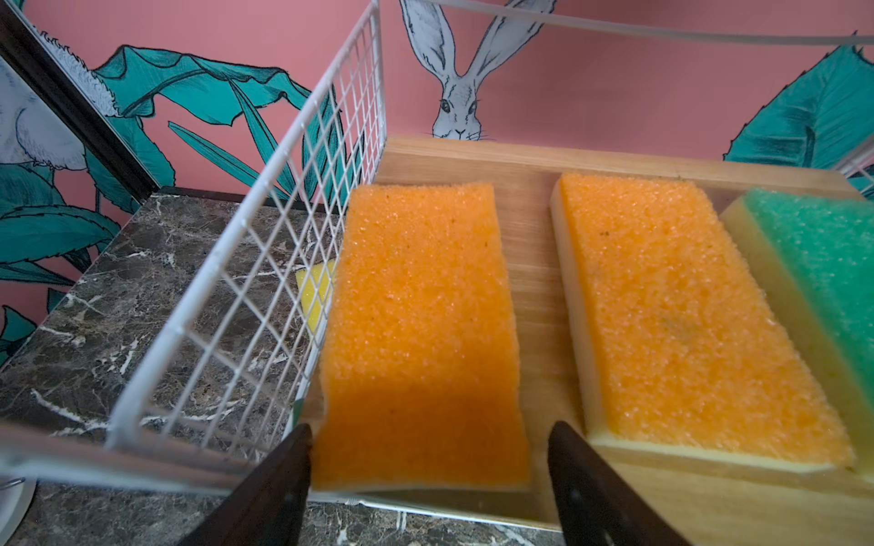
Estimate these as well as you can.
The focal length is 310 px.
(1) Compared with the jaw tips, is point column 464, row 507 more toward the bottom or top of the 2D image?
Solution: bottom
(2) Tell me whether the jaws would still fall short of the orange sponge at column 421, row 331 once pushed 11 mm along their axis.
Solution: yes
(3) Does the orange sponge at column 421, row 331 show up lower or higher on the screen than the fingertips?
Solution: higher
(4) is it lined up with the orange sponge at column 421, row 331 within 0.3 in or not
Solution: no
